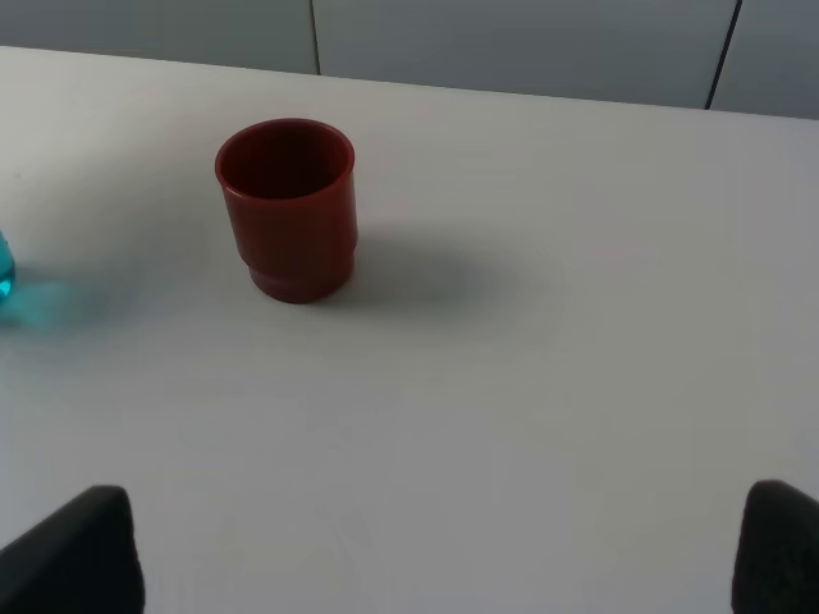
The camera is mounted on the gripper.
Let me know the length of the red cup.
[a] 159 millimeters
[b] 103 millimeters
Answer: [b]
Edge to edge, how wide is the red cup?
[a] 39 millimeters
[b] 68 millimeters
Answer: [b]
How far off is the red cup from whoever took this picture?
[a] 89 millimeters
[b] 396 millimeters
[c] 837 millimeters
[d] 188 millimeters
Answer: [b]
